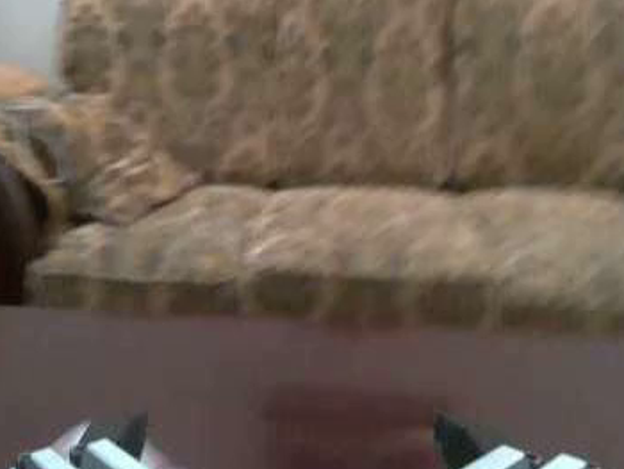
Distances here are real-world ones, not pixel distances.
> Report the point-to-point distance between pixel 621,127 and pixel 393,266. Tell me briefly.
~3.0 feet
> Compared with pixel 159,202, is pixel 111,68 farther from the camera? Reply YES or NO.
YES
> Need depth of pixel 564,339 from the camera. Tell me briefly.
Looks like 3.0 feet.
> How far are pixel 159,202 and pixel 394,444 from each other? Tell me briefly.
Around 3.6 feet, point to point.
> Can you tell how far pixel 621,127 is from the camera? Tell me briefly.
Around 5.9 feet.
